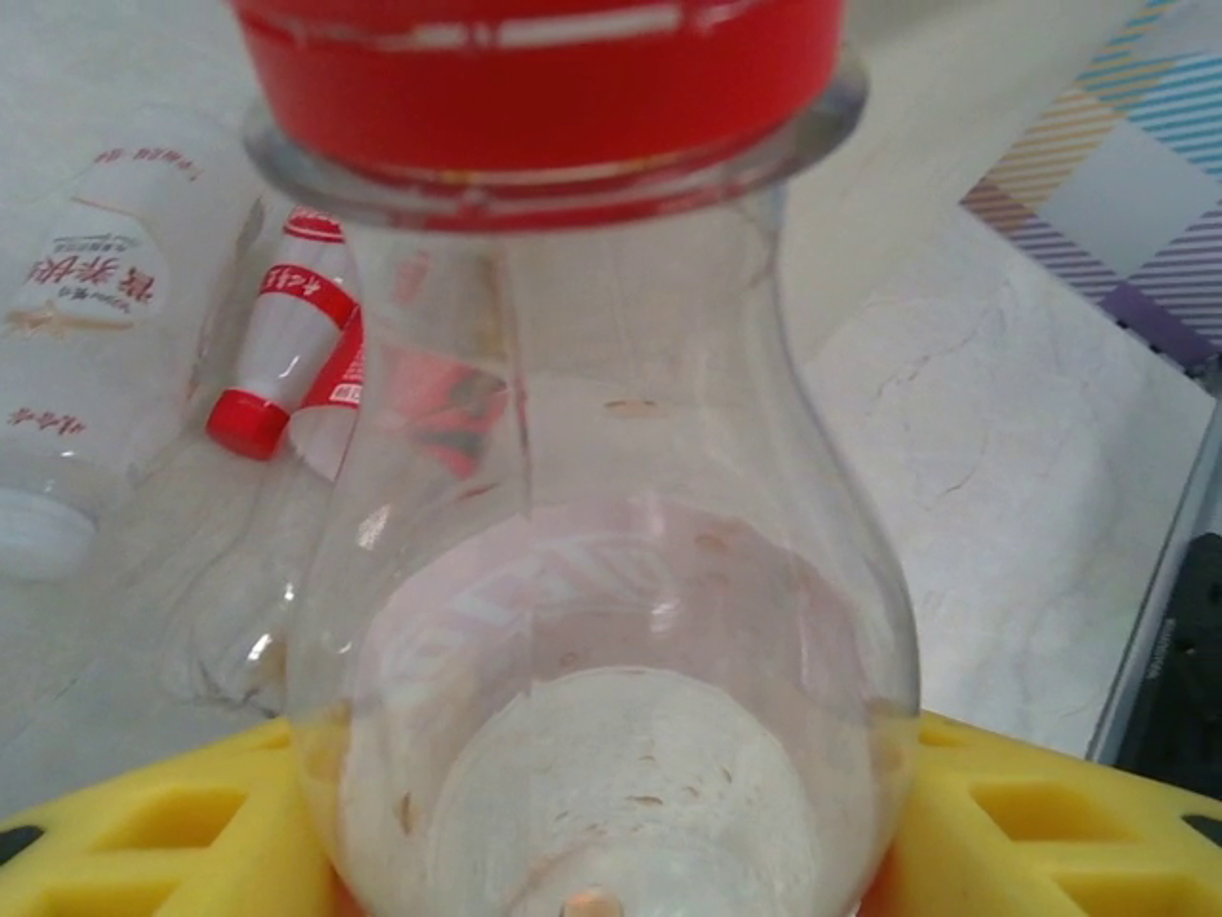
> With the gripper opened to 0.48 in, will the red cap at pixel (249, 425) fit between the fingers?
nope
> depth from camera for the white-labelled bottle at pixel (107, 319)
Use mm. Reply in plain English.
The white-labelled bottle at pixel (107, 319) appears at a camera distance of 261 mm.
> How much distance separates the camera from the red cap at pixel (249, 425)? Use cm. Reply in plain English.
The red cap at pixel (249, 425) is at a depth of 29.5 cm.
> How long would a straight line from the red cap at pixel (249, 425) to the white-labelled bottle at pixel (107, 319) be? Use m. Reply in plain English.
The vector from the red cap at pixel (249, 425) to the white-labelled bottle at pixel (107, 319) has a length of 0.060 m.
